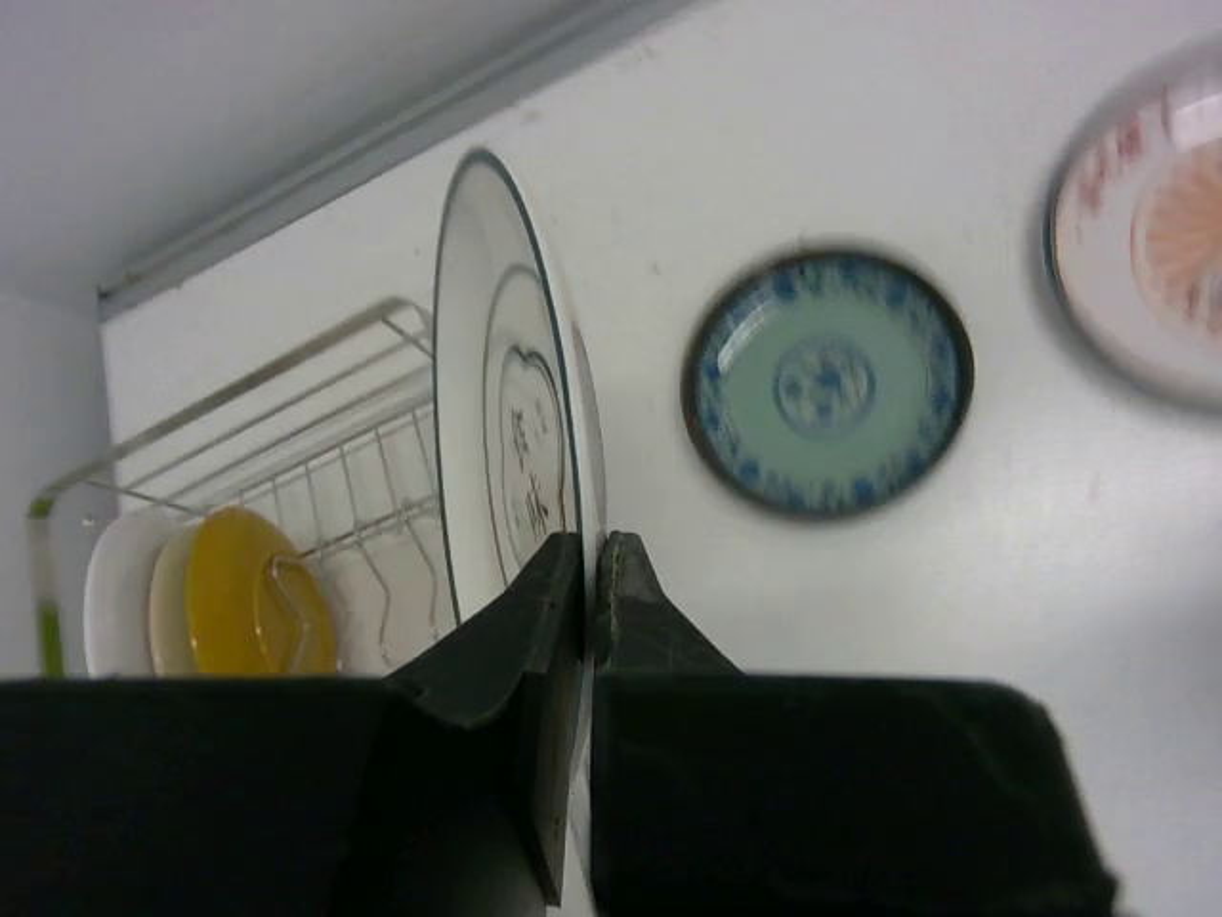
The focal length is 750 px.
The side of the image the pale plate at (1135, 214) must move toward to reach the teal-blue plate at (829, 367) is the left.
In this photo, the way the teal-blue plate at (829, 367) must go, left or right, to reach the dish rack at (319, 444) is left.
the on-screen vertical direction for getting the dish rack at (319, 444) to the pale plate at (1135, 214) is up
